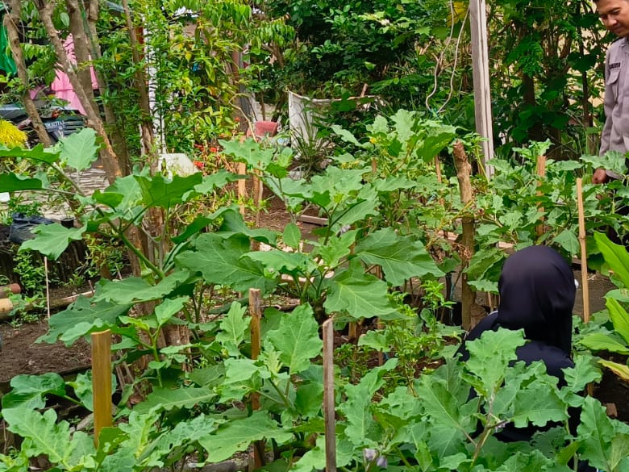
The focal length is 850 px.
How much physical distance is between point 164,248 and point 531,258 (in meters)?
1.17

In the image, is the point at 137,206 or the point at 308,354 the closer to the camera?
the point at 308,354

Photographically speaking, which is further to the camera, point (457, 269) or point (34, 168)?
point (34, 168)

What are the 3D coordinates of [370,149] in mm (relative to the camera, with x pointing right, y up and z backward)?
(221, 338, -3322)

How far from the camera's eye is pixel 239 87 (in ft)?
19.8

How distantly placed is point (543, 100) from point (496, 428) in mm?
4739

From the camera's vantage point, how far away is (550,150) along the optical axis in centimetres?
667

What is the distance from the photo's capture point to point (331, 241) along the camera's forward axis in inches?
94.1

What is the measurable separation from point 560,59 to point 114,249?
152 inches

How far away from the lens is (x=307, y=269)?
236cm

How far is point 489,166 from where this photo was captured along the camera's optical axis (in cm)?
384

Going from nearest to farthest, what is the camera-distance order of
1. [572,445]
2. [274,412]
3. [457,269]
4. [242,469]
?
[572,445] → [274,412] → [242,469] → [457,269]

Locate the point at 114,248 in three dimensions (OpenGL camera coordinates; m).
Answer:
(-0.87, -0.05, -3.95)

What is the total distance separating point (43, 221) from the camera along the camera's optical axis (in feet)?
23.4

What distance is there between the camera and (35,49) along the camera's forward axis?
466 cm

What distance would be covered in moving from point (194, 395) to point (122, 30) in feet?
10.1

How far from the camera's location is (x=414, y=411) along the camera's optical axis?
2002 millimetres

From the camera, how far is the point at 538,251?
2.49m

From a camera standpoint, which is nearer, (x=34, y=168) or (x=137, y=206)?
(x=137, y=206)

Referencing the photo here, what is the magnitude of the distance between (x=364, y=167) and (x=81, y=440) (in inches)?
53.5

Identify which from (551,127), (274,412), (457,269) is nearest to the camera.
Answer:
(274,412)

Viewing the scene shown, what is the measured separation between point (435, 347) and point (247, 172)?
135cm

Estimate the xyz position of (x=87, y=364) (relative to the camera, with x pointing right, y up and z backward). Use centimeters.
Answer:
(-118, -67, -483)
